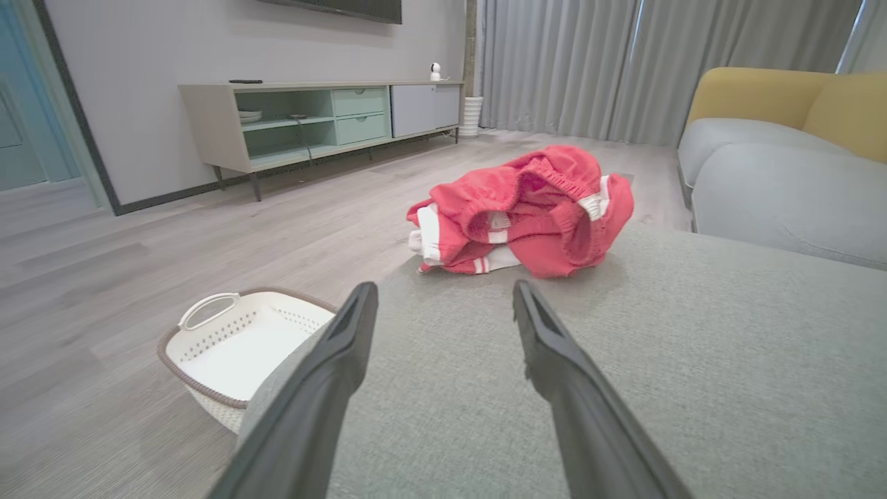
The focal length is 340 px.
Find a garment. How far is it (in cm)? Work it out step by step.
Pixel: (527, 208)
Opposite edges: (420, 255), (630, 188)
Size in the image = √((630 - 420)² + (255 - 188)²) = 220 px
True size ≈ 21.4 cm
Depth = focal length · true size / size in the image = 340 · 21.4 / 220 = 33.1 cm
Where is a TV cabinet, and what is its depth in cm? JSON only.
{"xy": [311, 117], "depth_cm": 178.2}
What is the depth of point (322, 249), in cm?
118.2
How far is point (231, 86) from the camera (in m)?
1.33
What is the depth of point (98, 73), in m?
1.23
